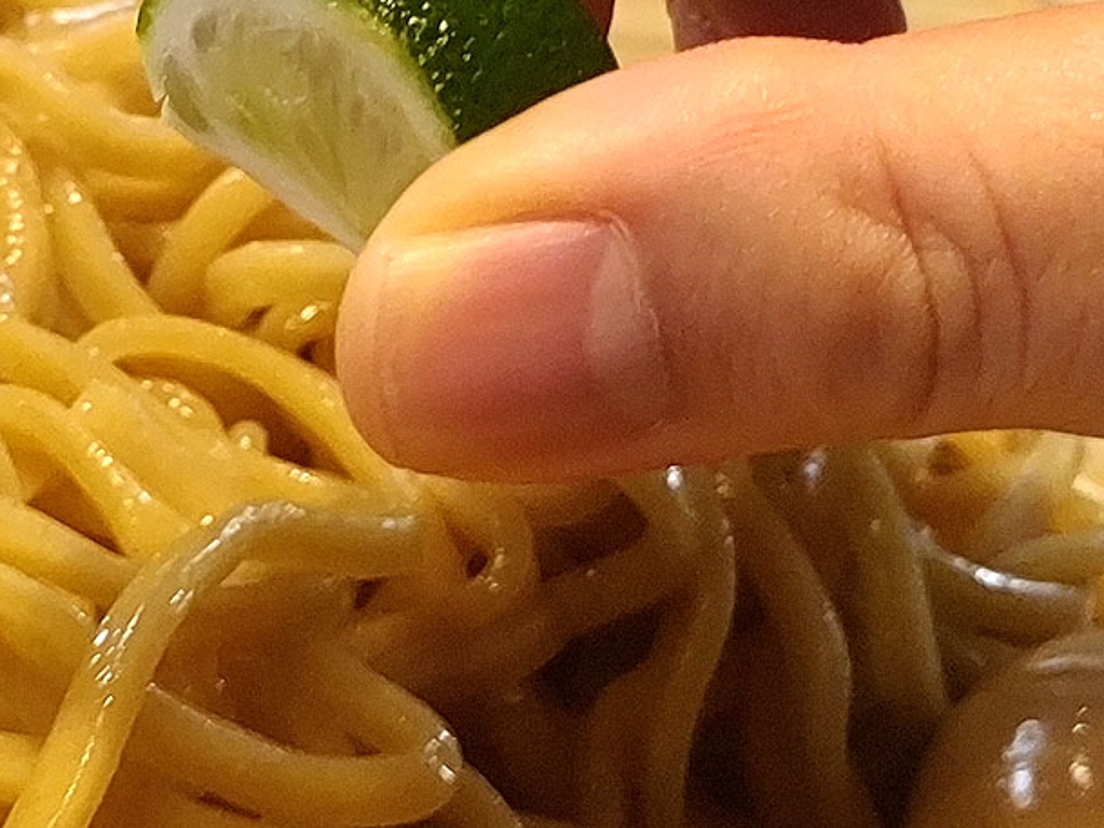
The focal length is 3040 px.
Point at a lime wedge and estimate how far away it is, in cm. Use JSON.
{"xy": [354, 44], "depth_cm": 17.7}
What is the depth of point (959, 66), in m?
0.161
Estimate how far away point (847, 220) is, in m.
0.160
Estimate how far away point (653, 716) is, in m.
0.227
